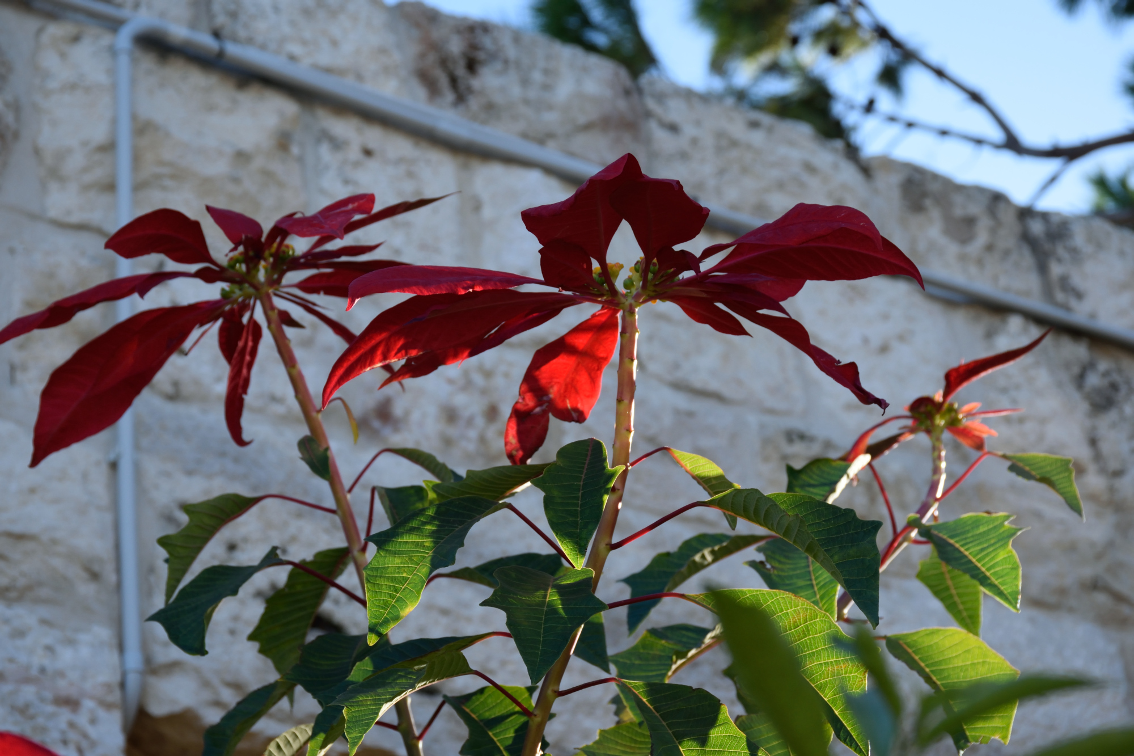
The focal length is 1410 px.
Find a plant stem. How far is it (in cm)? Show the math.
Position in the image: (334, 488)
Edges: (263, 291), (419, 754)
Apparent span = √((419 − 263)² + (754 − 291)²) = 489 px
Actual span ≈ 25.9 cm
Distance = focal length × actual span / apparent span = 1410 × 25.9 / 489 = 74.7 cm
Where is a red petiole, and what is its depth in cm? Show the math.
Position in the image: (323, 579)
Edges: (282, 560), (365, 600)
Apparent span = √((365 − 282)² + (600 − 560)²) = 92 px
Actual span ≈ 4.9 cm
Distance = focal length × actual span / apparent span = 1410 × 4.9 / 92 = 75.1 cm
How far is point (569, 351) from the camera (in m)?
0.739
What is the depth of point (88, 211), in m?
1.037
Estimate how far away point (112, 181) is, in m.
1.055
